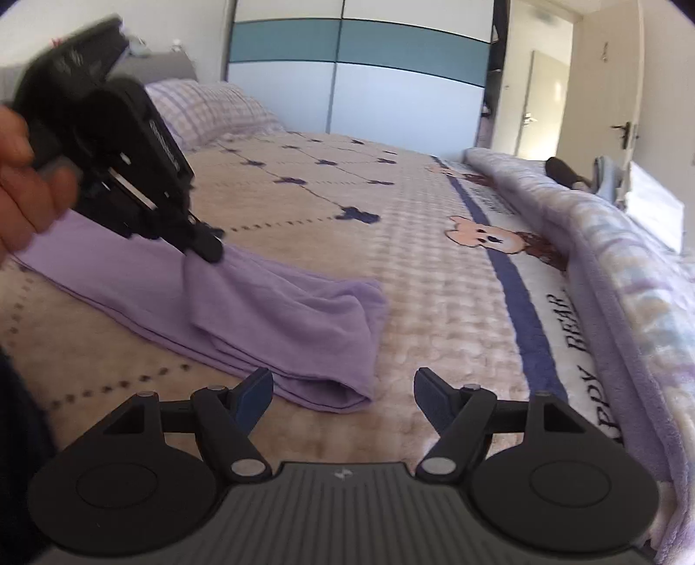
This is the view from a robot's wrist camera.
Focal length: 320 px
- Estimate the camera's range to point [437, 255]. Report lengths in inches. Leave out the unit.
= 14.4
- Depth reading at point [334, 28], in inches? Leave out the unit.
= 56.3
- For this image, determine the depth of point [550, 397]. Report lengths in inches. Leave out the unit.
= 3.0
